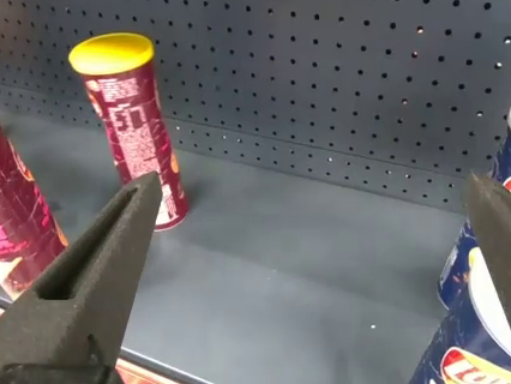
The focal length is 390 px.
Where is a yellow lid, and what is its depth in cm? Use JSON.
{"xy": [108, 54], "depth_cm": 32.7}
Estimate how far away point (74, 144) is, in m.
0.596
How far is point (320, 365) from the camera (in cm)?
34.1
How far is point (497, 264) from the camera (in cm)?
10.8
